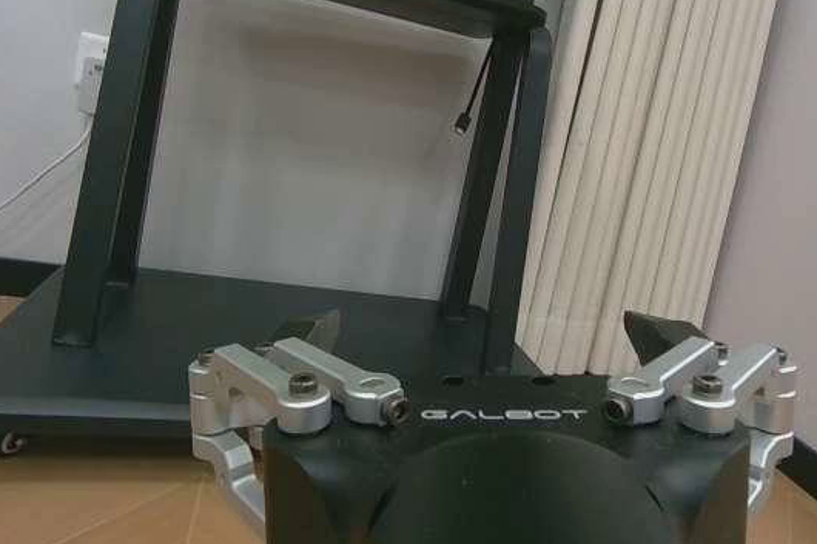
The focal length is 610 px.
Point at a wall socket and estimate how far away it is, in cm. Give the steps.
Pixel: (93, 45)
Edges: (80, 109), (95, 34)
Span in the image = √((95 − 80)² + (109 − 34)²) = 76 px
True span ≈ 12.0 cm
Distance from the camera = focal length × true span ÷ span in the image = 610 × 12.0 ÷ 76 = 96.3 cm
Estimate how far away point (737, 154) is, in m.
1.077
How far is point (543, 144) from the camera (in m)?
1.009
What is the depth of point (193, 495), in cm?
60.9
